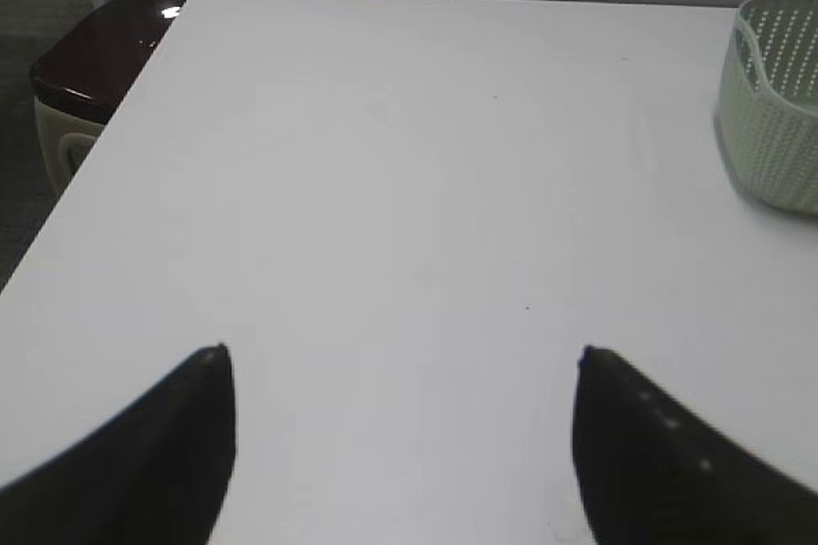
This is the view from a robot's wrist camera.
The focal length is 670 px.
1. what sideways move puts the gripper in line with the basket at pixel (777,99) in mm? Use a full sentence.
Taken left-right from the claw, the basket at pixel (777,99) is located 231 millimetres to the right.
2. How much approach distance remains between the fingertips and the basket at pixel (777,99) in mm? Use a full sentence.
The axial distance from the jaws to the basket at pixel (777,99) is 309 millimetres.
